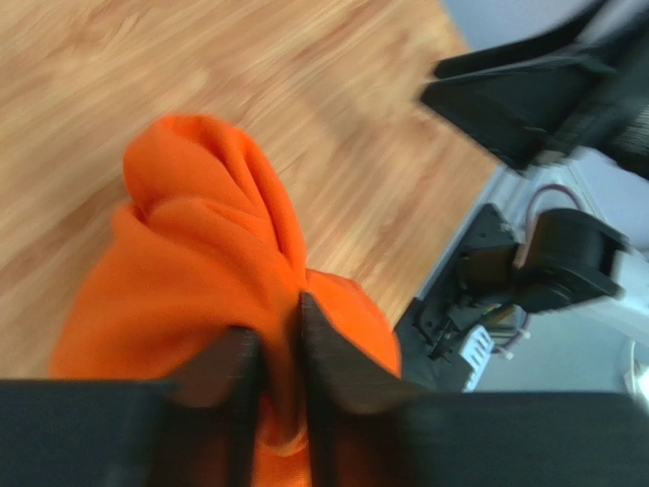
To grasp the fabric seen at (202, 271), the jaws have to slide left.
